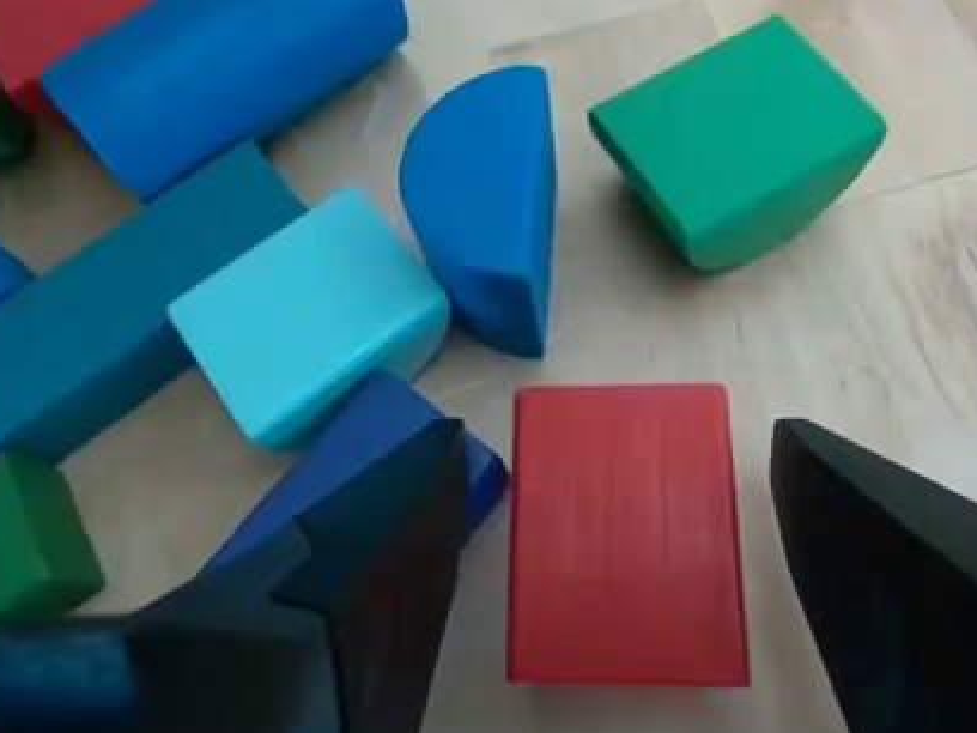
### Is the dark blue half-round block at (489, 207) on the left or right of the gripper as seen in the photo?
left

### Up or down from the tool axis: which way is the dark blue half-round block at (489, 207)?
up

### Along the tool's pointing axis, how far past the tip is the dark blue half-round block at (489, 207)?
10 millimetres

